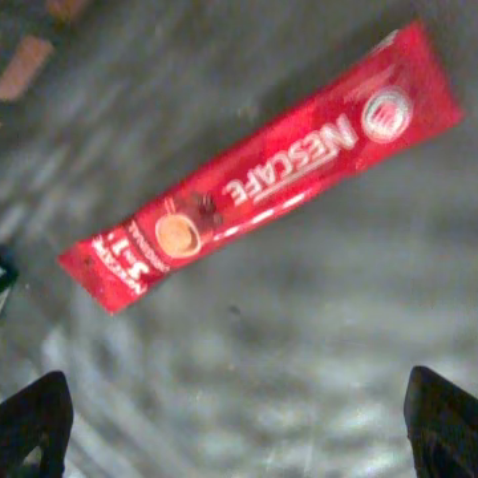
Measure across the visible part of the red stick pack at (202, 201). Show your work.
Real size: about 15.9 cm
Endpoints: (71, 274), (442, 69)
Size in pixels = sqrt((442 - 71)^2 + (274 - 69)^2) = 424 px
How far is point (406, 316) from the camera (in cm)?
16.6
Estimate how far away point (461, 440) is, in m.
0.07
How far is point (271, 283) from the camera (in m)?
0.17
